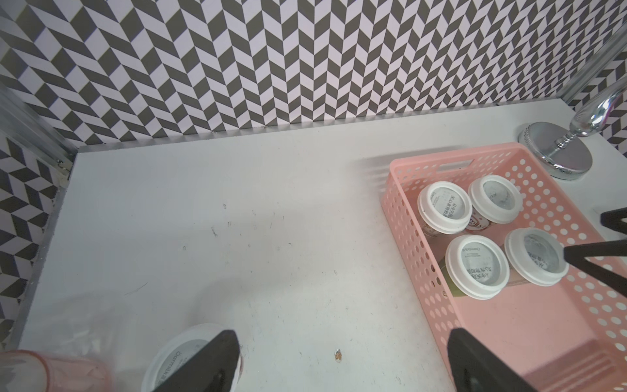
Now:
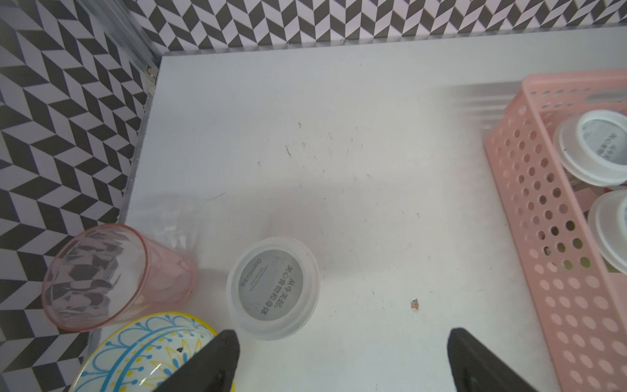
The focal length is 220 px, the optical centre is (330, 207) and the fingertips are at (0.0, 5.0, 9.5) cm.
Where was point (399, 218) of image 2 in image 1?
[319, 278]
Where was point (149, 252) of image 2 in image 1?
[51, 371]
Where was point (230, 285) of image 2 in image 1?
[145, 386]
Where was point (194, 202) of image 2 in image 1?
[110, 299]
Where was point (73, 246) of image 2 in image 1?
out of view
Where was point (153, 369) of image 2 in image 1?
out of view
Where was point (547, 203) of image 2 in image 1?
[419, 251]
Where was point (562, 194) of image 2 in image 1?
[424, 246]
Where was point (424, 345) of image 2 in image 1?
out of view
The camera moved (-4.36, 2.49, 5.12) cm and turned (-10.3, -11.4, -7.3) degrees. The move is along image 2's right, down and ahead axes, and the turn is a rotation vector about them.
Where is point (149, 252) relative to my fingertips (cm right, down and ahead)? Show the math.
Same point in image 1: (51, 371)
Lens distortion: small, but non-square pixels can throw off triangulation
Estimated depth ~ 16.9 cm
Right of the camera ~ -14.0 cm
Down from the camera ~ 3.2 cm
From the fingertips = (right, down, depth) - fingertips = (-14.0, 3.2, 16.9) - (0.0, 5.0, 9.5) = (-14.0, -1.8, 7.4) cm
Would closing now pinch that exact spot? no
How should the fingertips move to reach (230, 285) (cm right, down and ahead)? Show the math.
Same point in image 1: (145, 386)
Lens distortion: small
With the camera's turn undone = (145, 386) rotated by (10.3, 11.4, 7.3) degrees = (209, 295)
Shift in x = 209 - 230 = -21 px
Pixels from centre = 209 - 330 = -121 px
Depth = (focal length * move right - pixels from centre * move ahead) / shift = (220 * (-4.36) - (-121) * 5.12) / (-21) = (-959.2 - (-619.52)) / (-21) = -339.68 / (-21) = 16.2 cm
Right of the camera ~ -7.4 cm
Down from the camera ~ 5.4 cm
From the fingertips = (right, down, depth) - fingertips = (-7.4, 5.4, 16.2) - (0.0, 5.0, 9.5) = (-7.4, 0.4, 6.7) cm
Would closing now pinch that exact spot? no
